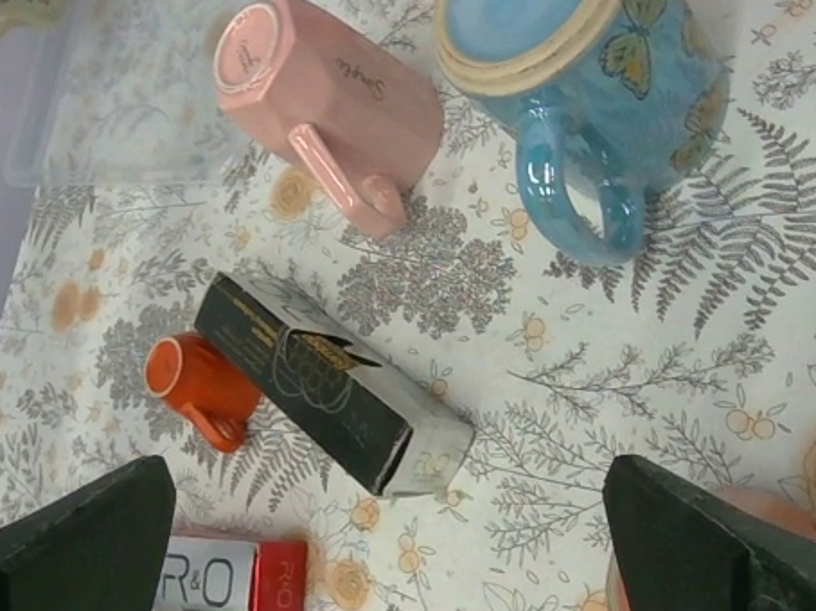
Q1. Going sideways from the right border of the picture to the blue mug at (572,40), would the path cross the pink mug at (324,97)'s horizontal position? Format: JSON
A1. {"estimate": "no"}

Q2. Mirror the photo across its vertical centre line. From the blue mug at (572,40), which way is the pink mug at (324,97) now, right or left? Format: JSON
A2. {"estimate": "right"}

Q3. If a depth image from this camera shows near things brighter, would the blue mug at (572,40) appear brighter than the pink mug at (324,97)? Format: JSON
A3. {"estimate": "yes"}

